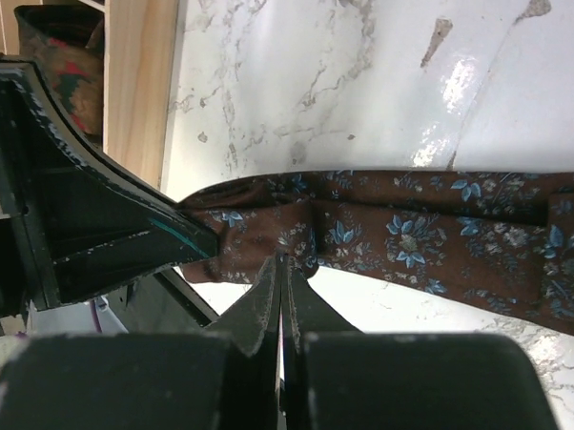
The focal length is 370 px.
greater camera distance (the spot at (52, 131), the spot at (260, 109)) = the spot at (260, 109)
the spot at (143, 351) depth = 3.3 cm
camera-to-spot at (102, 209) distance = 16.5 cm
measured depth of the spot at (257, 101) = 23.5 cm
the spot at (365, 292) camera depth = 21.4 cm
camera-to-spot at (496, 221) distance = 14.8 cm
